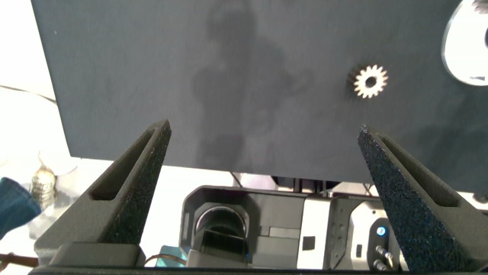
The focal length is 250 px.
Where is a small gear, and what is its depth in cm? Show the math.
Pixel: (368, 77)
Edges: (354, 87), (386, 75)
Apparent size = sqrt((386 - 354)^2 + (87 - 75)^2) = 34 px
True size: about 4.3 cm
Depth = focal length * true size / apparent size = 250 * 4.3 / 34 = 31.6 cm
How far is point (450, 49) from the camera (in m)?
0.31
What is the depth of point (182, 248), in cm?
47.7
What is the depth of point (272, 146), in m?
0.38
